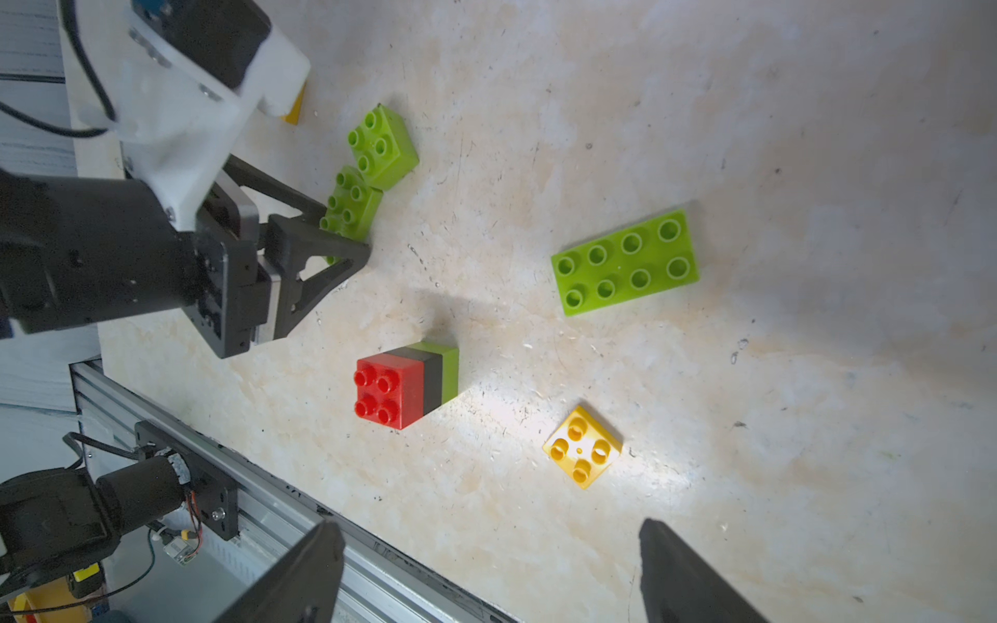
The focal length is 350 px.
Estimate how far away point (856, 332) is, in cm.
14.3
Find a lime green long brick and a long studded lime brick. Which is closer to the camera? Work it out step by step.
Lime green long brick: at (452, 355), depth ≈ 22.3 cm
Long studded lime brick: at (638, 262), depth ≈ 16.6 cm
Comparison: 16.6 < 22.3
Closer: long studded lime brick
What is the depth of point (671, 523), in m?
0.186
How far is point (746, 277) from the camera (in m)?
0.156
